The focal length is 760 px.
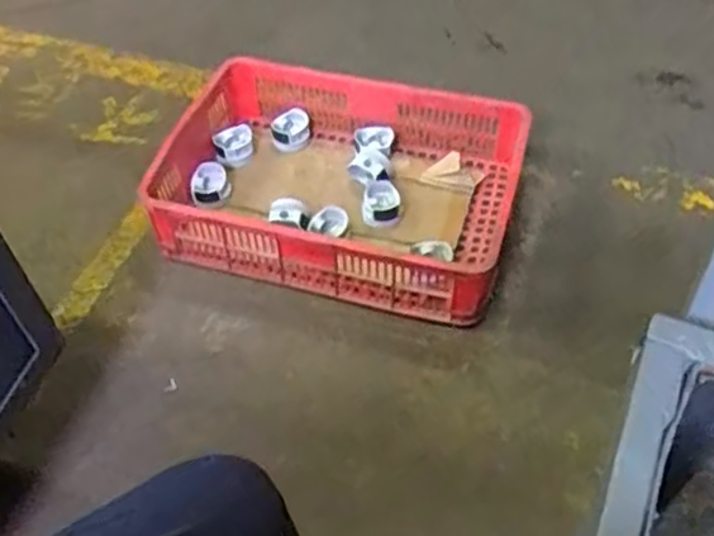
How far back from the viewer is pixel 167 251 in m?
1.340

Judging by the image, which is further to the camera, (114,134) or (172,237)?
(114,134)

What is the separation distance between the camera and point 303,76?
153.3 centimetres

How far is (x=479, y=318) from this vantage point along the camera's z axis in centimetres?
124.9

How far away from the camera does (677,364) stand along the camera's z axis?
0.457 m

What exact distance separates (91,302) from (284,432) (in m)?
0.397

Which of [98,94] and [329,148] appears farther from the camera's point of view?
[98,94]

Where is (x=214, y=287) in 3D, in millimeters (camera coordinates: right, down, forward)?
(-247, 33, 1313)

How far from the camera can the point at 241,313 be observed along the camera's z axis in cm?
129.0

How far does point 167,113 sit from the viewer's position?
1622 mm

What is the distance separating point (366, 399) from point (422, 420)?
9.5 cm

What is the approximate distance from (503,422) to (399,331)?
0.237m

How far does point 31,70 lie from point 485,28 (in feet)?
3.425

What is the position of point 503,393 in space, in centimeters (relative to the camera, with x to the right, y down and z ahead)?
(22.4, 19.2, 116.3)

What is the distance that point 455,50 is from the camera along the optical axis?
5.910 ft

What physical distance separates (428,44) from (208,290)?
95.6 cm

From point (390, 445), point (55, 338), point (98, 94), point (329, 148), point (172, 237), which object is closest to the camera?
point (55, 338)

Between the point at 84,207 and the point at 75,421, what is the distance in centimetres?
43.5

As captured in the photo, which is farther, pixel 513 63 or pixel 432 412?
pixel 513 63

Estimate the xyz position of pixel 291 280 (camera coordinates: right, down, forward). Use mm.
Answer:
(-113, 22, 1306)

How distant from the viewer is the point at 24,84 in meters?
1.652

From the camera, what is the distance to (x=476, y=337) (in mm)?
1241

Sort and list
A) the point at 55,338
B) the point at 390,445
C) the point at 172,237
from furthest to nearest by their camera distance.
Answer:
the point at 172,237, the point at 390,445, the point at 55,338
